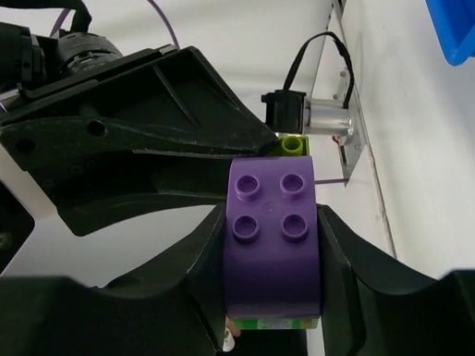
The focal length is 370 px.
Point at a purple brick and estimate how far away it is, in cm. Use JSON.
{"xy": [272, 276], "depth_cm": 11.2}
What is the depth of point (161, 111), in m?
0.181
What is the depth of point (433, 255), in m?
0.370
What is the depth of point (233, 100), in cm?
17.4
